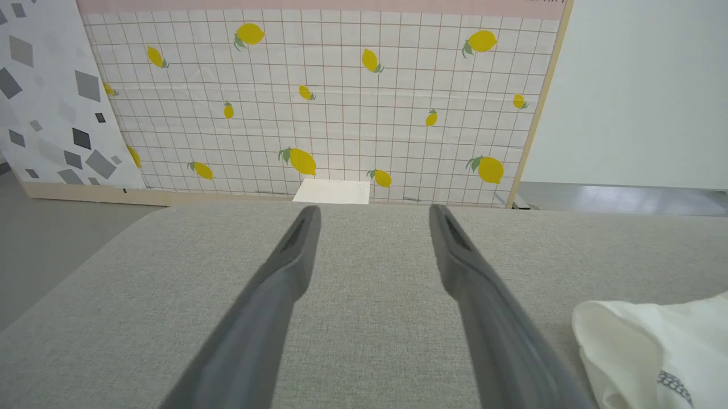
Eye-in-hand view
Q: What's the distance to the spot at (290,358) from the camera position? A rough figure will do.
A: 20 centimeters
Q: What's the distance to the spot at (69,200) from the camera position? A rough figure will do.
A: 106 centimeters
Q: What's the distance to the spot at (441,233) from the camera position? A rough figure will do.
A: 10 centimeters
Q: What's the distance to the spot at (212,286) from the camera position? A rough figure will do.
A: 26 centimeters
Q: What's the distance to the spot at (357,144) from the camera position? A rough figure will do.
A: 87 centimeters
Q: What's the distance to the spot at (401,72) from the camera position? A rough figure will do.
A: 76 centimeters
